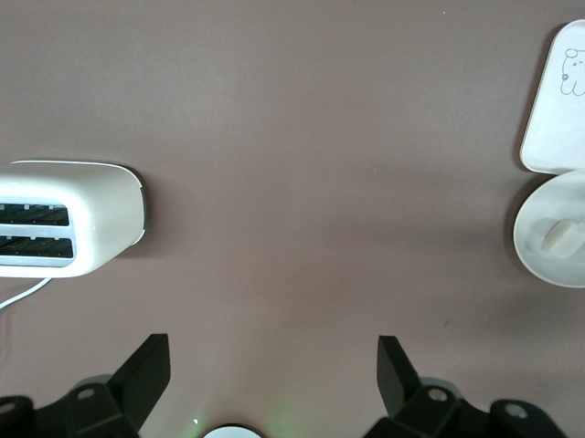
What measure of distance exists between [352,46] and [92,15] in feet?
1.245

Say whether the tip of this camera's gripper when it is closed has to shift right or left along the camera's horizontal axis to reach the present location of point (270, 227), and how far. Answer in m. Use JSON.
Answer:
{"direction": "left", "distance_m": 0.032}

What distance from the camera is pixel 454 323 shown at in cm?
64.2

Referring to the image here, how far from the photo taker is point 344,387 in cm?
67.2

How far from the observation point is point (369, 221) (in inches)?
23.28

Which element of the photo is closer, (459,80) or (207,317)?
(459,80)

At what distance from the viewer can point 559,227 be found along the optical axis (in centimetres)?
58.9

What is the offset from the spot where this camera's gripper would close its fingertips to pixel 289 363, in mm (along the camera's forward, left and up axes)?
(494, 1, -200)

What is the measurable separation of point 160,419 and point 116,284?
0.290m

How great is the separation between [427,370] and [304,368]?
232 mm

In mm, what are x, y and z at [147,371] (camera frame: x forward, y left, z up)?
(129, 54, -55)

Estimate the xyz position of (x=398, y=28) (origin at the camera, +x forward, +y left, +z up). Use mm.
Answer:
(517, -152, 286)

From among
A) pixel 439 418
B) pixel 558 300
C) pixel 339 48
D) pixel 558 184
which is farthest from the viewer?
pixel 558 300

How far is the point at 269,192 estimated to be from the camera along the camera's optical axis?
57.7 cm

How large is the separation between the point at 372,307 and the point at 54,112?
1.994 feet

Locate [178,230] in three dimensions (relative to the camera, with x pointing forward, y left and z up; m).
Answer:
(0.591, 0.195, -0.013)

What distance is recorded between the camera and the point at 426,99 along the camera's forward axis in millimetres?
543

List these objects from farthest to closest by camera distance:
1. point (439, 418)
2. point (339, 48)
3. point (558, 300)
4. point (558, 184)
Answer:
point (558, 300), point (558, 184), point (339, 48), point (439, 418)

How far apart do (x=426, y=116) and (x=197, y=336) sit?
0.541 meters

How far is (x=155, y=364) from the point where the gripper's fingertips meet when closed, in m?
0.052

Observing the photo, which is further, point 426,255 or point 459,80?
point 426,255

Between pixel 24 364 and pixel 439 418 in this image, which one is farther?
pixel 24 364

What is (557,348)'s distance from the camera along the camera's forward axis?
65.9 cm

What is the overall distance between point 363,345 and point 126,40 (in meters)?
0.634

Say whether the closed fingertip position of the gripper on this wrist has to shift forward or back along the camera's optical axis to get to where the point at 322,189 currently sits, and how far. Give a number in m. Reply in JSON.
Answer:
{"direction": "forward", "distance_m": 0.412}

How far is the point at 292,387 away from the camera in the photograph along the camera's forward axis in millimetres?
671

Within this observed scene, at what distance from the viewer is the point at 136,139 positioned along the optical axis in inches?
21.74
